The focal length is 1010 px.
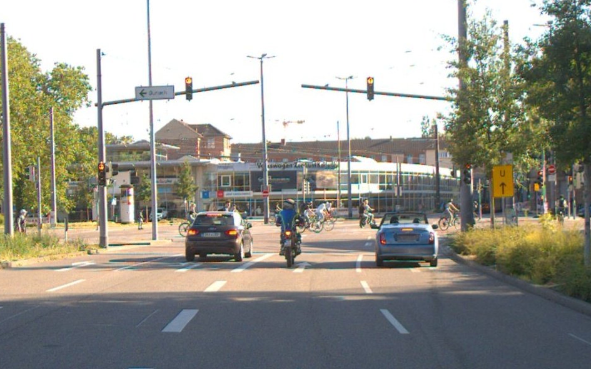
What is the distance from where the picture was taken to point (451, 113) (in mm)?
31963

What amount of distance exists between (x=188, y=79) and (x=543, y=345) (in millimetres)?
27788

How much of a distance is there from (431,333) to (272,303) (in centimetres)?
429

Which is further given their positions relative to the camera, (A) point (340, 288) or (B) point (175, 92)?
(B) point (175, 92)

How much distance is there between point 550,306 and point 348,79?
2326 centimetres

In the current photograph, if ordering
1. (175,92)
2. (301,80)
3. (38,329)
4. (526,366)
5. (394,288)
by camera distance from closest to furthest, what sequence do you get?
(526,366) → (38,329) → (394,288) → (175,92) → (301,80)

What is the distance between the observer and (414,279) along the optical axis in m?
22.0

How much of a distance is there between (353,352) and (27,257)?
1929cm

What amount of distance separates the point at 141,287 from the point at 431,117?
14.4 meters

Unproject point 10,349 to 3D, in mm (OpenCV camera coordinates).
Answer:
(-3178, 1762, 11044)

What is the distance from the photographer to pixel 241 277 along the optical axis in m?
22.7

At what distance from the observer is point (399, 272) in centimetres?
2425

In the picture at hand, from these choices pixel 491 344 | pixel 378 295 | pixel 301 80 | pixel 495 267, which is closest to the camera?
pixel 491 344

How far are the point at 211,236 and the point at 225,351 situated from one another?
1826 cm

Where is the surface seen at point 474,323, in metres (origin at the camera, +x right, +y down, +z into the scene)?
(2.44, 1.82, 14.02)

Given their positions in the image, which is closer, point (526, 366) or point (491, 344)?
point (526, 366)

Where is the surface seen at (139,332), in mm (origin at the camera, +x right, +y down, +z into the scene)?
(-1979, 1792, 12721)

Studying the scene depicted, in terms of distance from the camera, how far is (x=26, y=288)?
19004 mm

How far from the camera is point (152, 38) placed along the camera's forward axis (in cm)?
4587

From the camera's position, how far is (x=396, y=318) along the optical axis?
47.7 ft

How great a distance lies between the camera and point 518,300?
17.3 m

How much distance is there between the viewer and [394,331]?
13.1 metres
